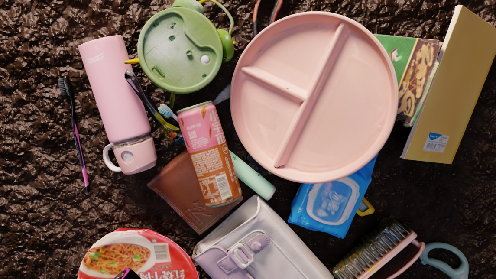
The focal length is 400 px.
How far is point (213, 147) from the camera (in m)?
0.547
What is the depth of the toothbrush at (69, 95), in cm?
62.9
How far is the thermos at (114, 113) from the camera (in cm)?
59.4
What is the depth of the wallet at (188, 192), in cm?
63.4
